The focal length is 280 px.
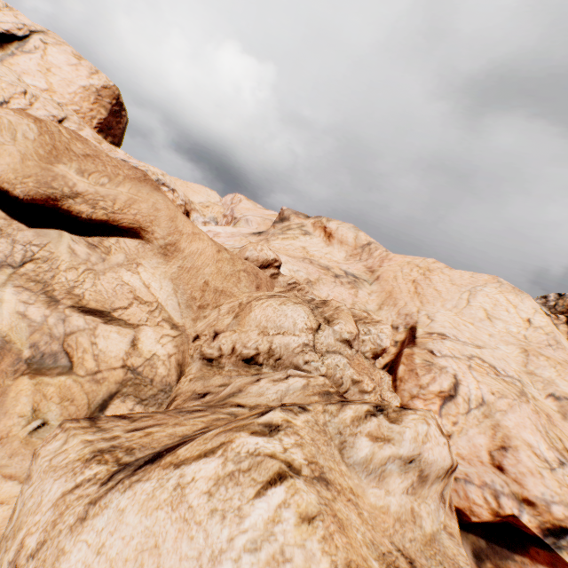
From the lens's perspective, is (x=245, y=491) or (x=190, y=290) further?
(x=190, y=290)

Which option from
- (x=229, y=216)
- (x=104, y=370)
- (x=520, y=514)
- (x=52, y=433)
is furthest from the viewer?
(x=229, y=216)

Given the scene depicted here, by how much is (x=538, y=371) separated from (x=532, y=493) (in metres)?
6.38

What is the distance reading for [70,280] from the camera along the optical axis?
10.0m

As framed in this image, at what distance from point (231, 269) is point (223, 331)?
10.7 ft

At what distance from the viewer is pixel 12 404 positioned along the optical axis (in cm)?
729

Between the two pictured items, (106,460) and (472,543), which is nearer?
(106,460)

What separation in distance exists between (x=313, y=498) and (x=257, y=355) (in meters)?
7.20

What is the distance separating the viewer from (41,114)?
3875cm

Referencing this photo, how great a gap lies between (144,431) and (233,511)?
137 inches

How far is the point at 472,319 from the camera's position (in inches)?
728

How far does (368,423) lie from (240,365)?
6.57 meters

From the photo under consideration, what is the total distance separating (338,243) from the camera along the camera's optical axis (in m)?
32.5

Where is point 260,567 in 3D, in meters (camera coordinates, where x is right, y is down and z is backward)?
(-0.21, 2.59, -2.59)

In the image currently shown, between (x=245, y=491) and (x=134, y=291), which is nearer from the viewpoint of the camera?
(x=245, y=491)

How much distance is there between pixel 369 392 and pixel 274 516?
29.2 feet

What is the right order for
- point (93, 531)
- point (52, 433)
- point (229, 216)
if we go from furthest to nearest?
point (229, 216) > point (52, 433) > point (93, 531)

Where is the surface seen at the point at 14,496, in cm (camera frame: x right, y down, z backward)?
(-658, 519, -693)

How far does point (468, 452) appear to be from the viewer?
11898 millimetres

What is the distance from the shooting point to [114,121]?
67.6m

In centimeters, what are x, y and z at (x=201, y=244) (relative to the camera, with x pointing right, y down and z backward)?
(-383, -182, -1311)

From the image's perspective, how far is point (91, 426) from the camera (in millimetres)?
5715

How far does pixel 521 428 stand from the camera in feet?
38.2
